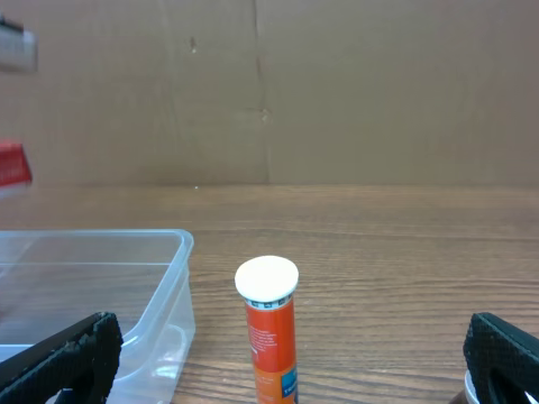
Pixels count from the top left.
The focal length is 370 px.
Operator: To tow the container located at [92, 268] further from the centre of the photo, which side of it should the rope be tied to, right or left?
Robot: Left.
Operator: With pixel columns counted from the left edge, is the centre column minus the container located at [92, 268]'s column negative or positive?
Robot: Positive.
